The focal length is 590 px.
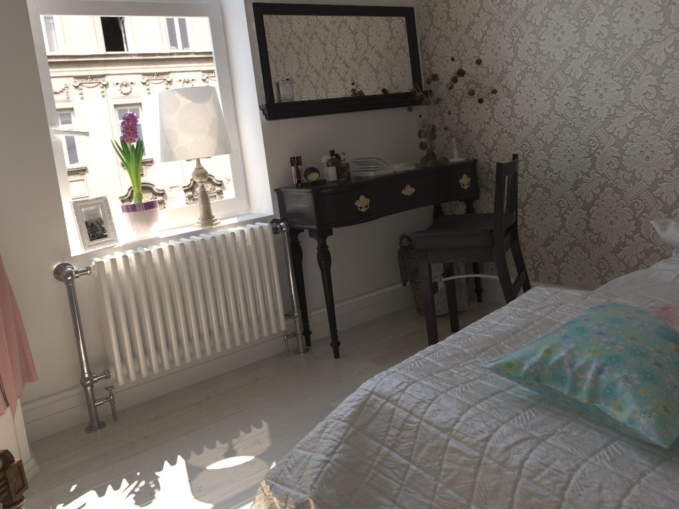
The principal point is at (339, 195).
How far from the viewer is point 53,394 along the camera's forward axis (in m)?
2.37

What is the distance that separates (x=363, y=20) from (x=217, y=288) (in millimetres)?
1667

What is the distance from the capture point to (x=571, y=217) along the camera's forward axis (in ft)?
9.32

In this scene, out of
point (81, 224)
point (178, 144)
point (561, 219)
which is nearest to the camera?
point (81, 224)

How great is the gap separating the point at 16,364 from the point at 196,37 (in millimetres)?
1722

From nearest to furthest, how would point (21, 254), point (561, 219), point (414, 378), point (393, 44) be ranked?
point (414, 378) < point (21, 254) < point (561, 219) < point (393, 44)

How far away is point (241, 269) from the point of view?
8.89 ft

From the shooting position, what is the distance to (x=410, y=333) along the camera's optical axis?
9.84 ft

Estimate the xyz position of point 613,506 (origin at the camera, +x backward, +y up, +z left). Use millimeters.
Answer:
(-823, -438, -386)

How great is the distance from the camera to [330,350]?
2889 millimetres

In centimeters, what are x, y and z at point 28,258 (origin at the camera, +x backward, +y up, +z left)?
(-231, -25, 123)

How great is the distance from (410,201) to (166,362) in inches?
53.9

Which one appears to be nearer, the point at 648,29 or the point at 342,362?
the point at 648,29

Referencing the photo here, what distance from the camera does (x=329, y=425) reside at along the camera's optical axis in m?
1.29

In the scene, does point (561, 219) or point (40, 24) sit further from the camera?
point (561, 219)

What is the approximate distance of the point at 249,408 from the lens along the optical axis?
237 centimetres

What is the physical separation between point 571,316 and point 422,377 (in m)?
0.43

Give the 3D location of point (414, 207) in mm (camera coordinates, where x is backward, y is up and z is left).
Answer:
(-2971, -62, -382)

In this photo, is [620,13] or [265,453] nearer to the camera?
[265,453]

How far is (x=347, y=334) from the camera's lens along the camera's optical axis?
3100 mm

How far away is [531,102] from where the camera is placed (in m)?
2.92

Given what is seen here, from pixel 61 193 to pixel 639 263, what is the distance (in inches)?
102

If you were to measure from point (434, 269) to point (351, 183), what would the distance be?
0.76m
